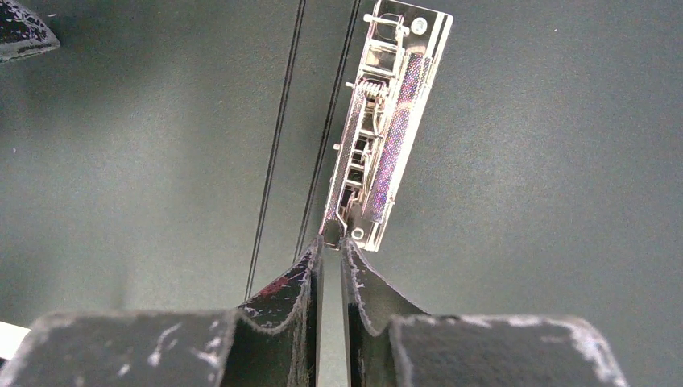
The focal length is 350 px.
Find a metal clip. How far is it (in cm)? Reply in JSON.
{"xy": [408, 28], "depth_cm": 12.9}
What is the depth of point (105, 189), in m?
0.16
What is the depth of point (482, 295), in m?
0.17
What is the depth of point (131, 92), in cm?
14.7
